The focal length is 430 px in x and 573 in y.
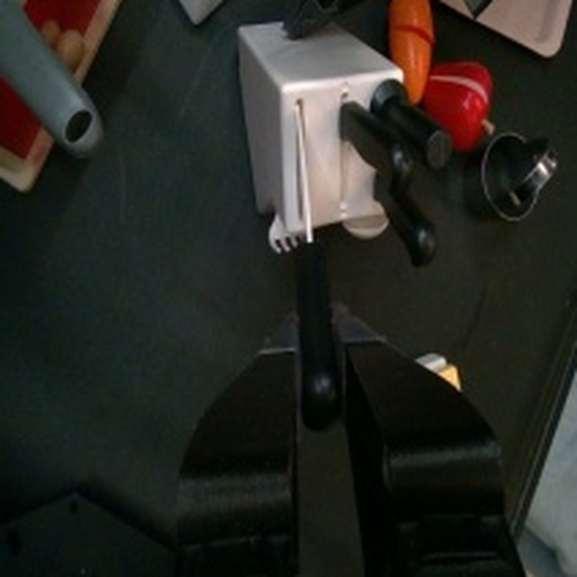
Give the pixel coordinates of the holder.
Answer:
(306, 121)

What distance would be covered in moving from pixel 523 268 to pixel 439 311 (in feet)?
0.308

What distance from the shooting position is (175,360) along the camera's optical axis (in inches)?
13.27

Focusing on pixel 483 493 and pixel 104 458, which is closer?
pixel 483 493

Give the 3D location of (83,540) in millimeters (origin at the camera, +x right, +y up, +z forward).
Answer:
(-142, -131, 305)

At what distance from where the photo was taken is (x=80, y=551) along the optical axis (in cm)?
30.5

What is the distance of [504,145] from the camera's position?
0.357 meters

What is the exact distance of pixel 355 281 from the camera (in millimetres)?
365

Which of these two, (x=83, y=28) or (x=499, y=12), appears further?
(x=499, y=12)

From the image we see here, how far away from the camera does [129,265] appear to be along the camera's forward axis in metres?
0.329

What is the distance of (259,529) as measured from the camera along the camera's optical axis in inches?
2.81

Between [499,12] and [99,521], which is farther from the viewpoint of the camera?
[499,12]

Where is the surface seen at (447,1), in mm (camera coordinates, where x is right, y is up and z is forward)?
(143, 194, 368)

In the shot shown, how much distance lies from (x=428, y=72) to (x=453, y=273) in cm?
13.4

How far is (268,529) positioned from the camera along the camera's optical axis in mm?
71

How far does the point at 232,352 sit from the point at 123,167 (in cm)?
13.5

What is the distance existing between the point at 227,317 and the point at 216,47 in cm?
16.1

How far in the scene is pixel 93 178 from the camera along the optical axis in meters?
0.323
